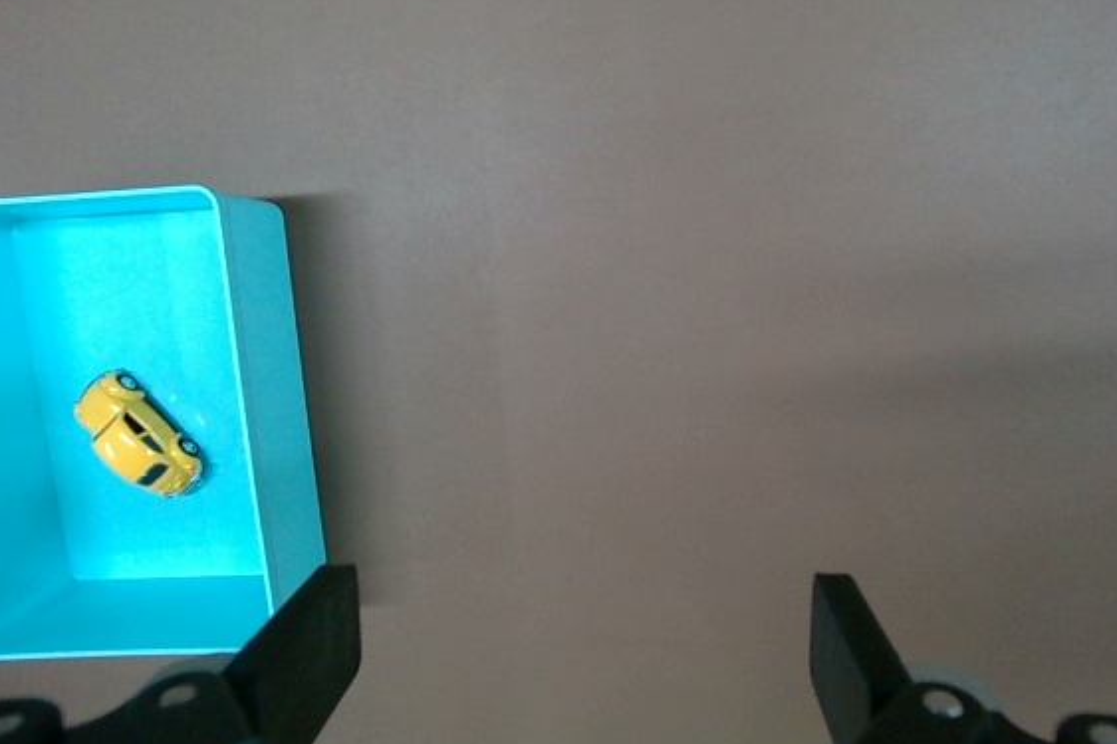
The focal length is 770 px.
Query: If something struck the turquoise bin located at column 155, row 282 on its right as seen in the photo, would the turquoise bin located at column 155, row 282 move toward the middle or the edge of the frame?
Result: the edge
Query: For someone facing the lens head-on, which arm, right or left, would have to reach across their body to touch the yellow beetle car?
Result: left
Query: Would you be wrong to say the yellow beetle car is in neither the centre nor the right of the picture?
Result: no
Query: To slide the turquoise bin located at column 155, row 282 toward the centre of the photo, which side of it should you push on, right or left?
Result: left
